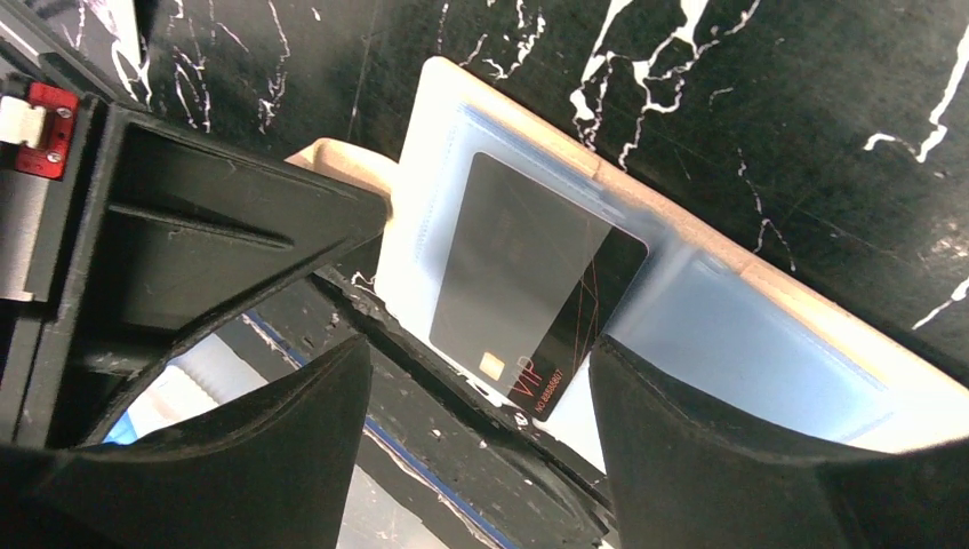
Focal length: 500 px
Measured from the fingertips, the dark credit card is 3.1 cm away.
